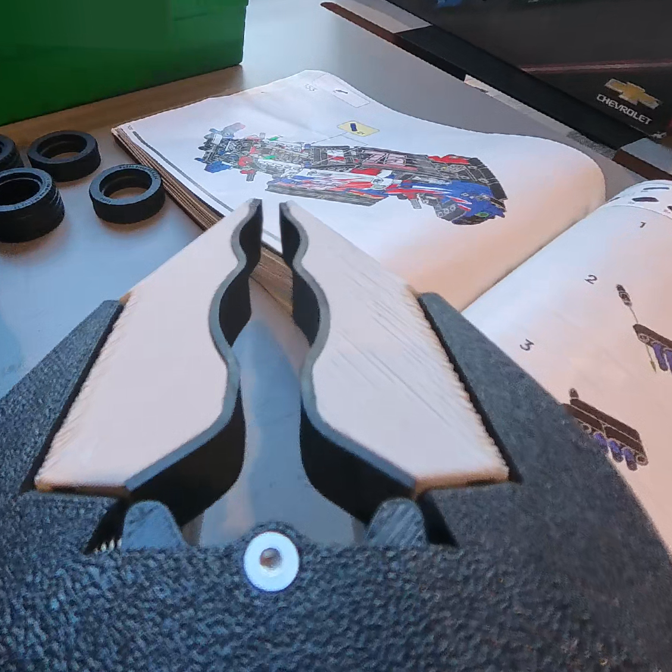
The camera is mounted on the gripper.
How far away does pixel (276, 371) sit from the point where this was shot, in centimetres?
Approximately 21.4 cm
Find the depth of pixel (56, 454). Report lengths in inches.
Approximately 2.6 in
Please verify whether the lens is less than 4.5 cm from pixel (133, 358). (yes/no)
No
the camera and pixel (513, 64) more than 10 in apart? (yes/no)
Yes
